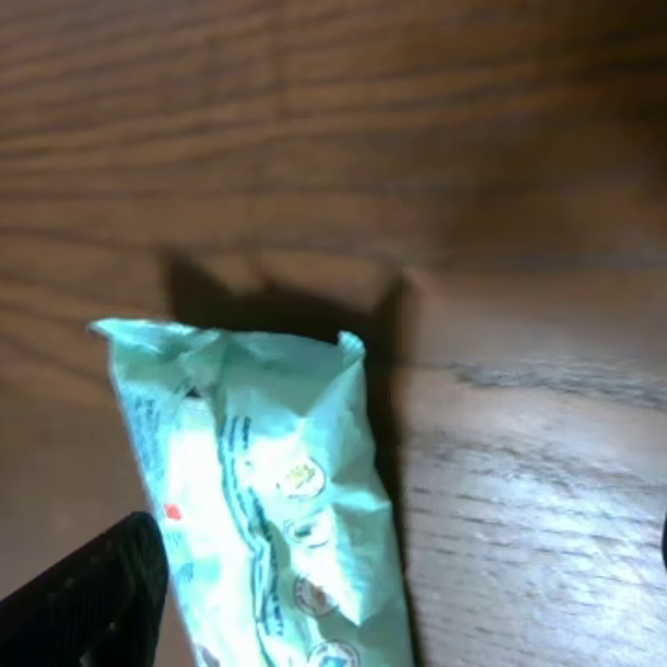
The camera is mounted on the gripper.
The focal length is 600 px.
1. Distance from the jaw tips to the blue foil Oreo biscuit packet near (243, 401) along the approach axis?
Approximately 0.044 m.
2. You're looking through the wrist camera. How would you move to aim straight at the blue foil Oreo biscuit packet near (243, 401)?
0.034 m left and 0.001 m up should do it.
